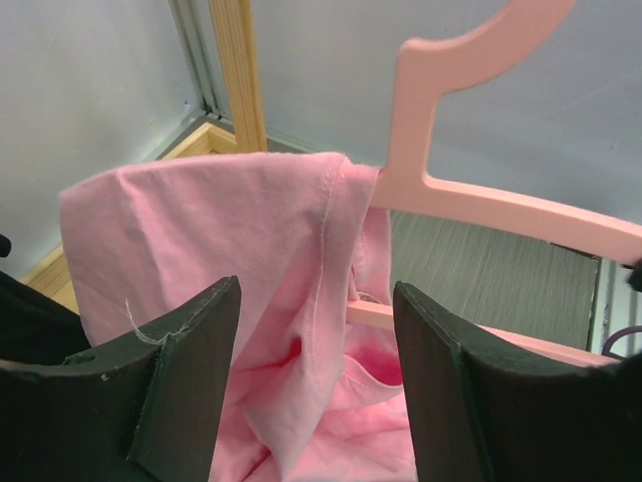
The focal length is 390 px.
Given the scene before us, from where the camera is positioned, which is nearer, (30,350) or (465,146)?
(30,350)

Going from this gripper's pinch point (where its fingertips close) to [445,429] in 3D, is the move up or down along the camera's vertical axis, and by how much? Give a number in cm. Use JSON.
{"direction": "down", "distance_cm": 2.5}

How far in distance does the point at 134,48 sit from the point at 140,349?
0.647 meters

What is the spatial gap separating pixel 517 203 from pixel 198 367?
0.415ft

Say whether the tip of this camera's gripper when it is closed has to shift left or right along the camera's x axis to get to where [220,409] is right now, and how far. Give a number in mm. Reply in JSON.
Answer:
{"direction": "left", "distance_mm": 30}

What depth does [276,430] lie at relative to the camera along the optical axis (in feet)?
0.903

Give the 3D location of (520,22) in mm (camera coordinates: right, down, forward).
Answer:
(55, -61, 109)

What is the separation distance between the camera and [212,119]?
743 mm

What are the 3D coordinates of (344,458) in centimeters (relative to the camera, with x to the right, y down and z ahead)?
(2.0, 18.8, 34.1)

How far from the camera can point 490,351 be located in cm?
8.1

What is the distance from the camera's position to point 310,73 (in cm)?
62.9

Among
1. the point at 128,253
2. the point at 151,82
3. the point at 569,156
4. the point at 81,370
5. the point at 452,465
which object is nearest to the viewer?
the point at 81,370

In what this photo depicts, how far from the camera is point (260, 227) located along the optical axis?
0.194 metres

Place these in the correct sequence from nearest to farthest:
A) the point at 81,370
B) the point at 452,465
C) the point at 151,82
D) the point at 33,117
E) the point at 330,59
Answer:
the point at 81,370 < the point at 452,465 < the point at 33,117 < the point at 330,59 < the point at 151,82

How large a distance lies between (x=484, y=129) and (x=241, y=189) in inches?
19.06

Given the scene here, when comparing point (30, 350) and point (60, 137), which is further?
point (60, 137)

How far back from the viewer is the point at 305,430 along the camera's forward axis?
0.264 metres

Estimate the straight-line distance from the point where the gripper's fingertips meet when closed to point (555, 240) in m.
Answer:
0.097

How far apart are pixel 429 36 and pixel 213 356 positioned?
1.695 feet

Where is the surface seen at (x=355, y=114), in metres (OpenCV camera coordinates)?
(0.057, -0.211, 0.651)

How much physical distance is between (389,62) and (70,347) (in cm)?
51.7

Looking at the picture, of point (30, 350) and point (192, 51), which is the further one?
point (192, 51)

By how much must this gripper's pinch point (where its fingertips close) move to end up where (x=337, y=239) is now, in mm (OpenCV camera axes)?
(10, -18, 33)

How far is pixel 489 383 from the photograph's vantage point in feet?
0.216

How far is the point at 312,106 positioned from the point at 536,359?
65.9cm

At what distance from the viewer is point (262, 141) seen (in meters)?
0.549

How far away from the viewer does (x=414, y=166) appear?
152mm
